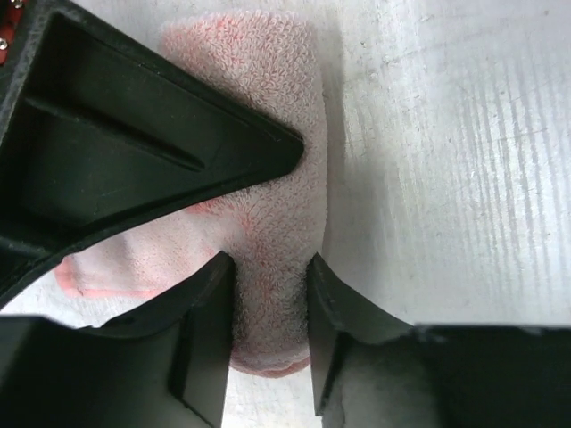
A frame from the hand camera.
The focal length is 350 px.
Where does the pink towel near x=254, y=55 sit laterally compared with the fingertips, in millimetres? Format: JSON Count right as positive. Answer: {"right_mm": -5}
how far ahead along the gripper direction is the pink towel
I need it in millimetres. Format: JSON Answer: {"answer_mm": 37}
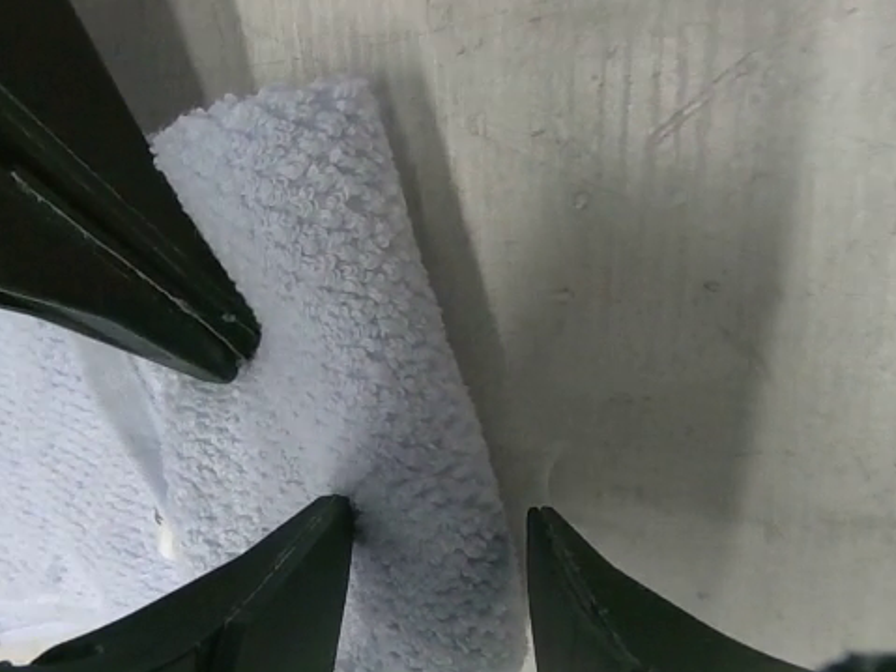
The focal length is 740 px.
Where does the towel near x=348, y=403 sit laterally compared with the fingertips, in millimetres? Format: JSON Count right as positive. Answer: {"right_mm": -17}
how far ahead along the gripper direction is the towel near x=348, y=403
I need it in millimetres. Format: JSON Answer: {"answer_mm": 14}
